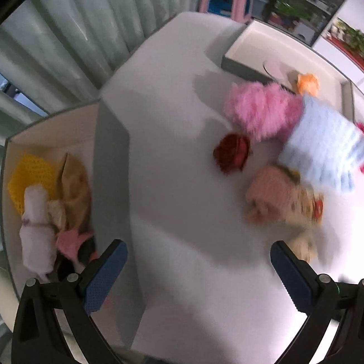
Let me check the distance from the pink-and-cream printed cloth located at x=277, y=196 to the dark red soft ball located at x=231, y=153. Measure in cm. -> About 7.5 centimeters, straight-line.
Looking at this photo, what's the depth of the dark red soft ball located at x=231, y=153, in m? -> Its depth is about 0.199 meters.
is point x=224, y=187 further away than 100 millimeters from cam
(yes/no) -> yes
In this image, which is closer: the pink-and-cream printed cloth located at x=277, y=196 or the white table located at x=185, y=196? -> I'd say the pink-and-cream printed cloth.
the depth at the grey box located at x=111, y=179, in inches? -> 7.0 inches or so.
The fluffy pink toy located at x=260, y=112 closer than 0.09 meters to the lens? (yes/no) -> no
